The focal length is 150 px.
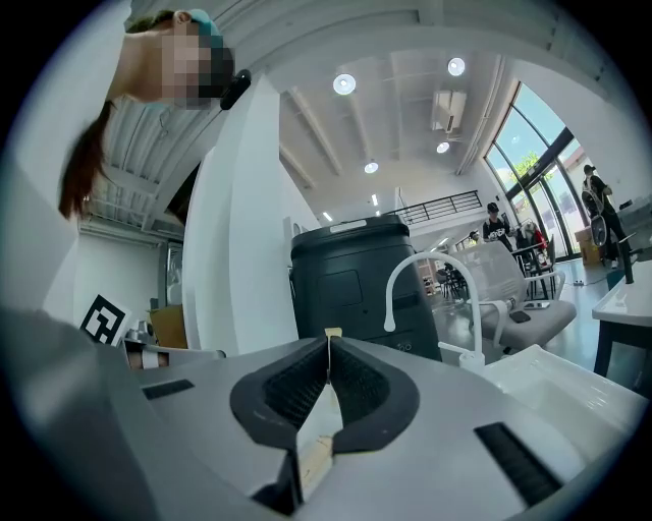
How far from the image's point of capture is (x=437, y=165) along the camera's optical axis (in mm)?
4629

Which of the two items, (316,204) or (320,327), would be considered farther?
(316,204)

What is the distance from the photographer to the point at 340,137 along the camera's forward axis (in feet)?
13.164

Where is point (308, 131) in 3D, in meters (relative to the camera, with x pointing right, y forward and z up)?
(-0.614, 3.676, 3.808)

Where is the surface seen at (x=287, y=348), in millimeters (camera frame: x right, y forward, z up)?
(-26, 86, -54)

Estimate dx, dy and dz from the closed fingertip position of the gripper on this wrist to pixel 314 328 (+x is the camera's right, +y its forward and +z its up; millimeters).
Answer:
(-48, 434, -192)

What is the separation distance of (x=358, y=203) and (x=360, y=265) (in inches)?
233.11

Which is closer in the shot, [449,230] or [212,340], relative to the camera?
[212,340]

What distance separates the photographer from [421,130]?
11.552ft

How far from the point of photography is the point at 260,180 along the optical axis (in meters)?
0.497

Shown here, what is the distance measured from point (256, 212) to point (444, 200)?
20.777ft

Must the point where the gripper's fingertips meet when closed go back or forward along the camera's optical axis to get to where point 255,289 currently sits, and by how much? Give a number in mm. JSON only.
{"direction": "forward", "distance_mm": 280}

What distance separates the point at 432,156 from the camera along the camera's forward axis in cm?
440.4

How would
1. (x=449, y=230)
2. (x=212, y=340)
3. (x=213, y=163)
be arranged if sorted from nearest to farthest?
(x=212, y=340), (x=213, y=163), (x=449, y=230)

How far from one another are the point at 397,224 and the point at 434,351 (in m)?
0.505

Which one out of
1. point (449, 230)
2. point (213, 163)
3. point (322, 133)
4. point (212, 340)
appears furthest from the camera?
point (449, 230)

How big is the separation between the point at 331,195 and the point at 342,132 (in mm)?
2447

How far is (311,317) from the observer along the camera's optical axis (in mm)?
550

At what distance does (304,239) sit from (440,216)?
226.58 inches

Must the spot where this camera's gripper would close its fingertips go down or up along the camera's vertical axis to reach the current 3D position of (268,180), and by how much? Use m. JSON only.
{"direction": "up", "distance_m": 0.379}

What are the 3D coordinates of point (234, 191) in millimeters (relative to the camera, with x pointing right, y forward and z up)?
(-270, 377, 201)

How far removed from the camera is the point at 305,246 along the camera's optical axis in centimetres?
59.6

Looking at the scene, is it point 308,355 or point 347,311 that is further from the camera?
point 347,311

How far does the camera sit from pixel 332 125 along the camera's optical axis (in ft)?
11.766

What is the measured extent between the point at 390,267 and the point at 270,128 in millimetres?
900

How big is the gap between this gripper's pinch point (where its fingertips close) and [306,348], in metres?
0.020

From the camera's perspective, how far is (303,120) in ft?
10.843
